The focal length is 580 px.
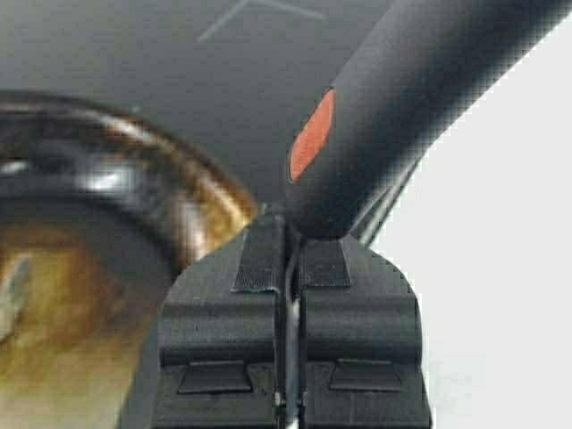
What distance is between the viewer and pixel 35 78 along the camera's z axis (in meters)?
0.39

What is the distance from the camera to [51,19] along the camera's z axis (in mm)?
439

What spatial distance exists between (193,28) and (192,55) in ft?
0.12

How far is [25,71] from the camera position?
1.306 ft

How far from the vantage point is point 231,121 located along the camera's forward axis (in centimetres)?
36.5

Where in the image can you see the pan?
(117, 179)

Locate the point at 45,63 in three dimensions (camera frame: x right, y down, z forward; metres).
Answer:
(-0.186, -0.097, 0.403)

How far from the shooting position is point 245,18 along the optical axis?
0.44 meters

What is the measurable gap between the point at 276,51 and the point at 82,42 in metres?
0.14

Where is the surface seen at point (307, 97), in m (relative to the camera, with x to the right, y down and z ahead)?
(-0.002, -0.070, 0.388)

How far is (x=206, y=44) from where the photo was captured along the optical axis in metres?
0.42

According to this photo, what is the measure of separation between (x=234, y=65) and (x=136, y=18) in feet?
0.33

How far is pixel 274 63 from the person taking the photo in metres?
0.40

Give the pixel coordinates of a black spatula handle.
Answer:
(402,80)

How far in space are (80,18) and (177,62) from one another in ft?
0.33

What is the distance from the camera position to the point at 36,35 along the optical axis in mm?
425
